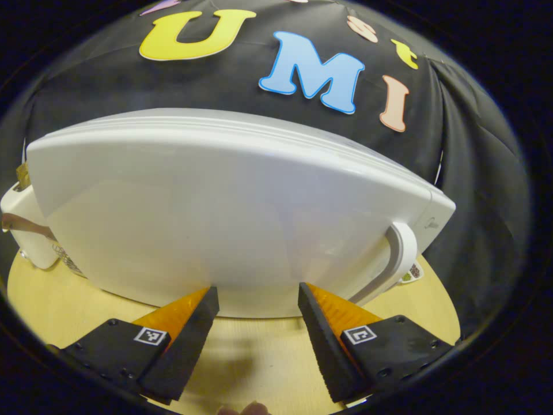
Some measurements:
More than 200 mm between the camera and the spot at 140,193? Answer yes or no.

no

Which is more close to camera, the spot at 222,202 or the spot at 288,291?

spot at 222,202

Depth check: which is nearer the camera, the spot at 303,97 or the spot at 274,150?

spot at 274,150

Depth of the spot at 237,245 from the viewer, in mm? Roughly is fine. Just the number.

109

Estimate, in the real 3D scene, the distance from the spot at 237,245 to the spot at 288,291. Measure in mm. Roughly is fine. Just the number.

90

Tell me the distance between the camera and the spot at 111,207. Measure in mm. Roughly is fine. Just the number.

79

